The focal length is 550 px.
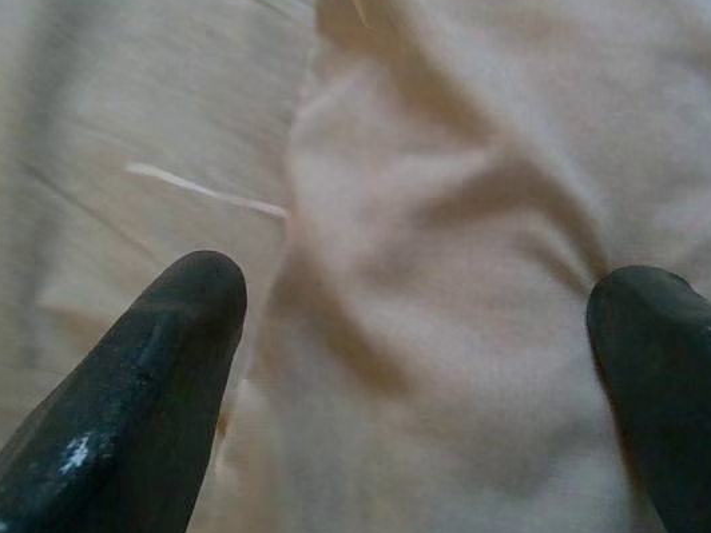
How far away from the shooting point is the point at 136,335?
0.070 metres

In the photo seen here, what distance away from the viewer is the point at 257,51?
188 millimetres

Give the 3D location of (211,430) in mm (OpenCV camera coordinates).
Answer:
(-22, 25, 82)

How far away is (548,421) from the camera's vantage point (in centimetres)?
8.8

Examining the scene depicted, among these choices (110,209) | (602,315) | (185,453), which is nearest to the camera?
(185,453)

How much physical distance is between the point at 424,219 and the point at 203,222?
3.60 inches

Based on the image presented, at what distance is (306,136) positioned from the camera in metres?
0.141

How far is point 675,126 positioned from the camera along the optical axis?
0.096 metres

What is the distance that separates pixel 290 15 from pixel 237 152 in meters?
0.057

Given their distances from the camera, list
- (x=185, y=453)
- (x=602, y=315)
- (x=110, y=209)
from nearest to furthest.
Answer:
(x=185, y=453)
(x=602, y=315)
(x=110, y=209)

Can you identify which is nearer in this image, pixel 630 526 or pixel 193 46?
pixel 630 526

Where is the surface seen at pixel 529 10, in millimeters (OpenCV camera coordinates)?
(33, -49, 102)

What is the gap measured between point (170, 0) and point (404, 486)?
0.170 meters

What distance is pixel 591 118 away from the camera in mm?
98

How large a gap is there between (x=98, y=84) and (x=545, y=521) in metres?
0.169

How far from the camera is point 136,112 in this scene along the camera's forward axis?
17.1 cm

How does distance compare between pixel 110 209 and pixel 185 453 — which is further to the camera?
pixel 110 209

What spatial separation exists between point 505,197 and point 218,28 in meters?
0.133

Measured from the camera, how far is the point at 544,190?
9.7cm

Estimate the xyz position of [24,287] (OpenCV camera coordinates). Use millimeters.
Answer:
(-91, 6, 152)

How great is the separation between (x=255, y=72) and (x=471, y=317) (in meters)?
0.129

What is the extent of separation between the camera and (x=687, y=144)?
96mm

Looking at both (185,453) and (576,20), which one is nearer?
(185,453)
